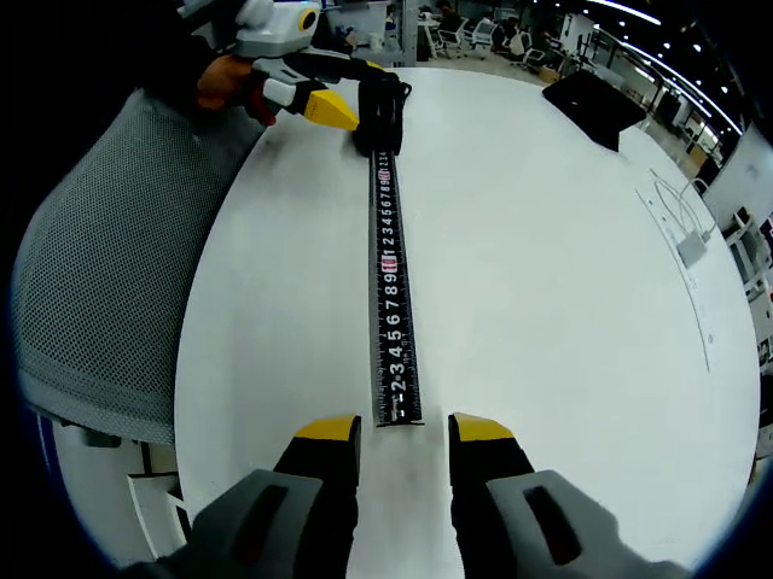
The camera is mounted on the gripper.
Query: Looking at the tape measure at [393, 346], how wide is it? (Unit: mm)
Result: Roughly 25 millimeters.
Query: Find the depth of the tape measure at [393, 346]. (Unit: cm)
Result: Roughly 14.4 centimeters.
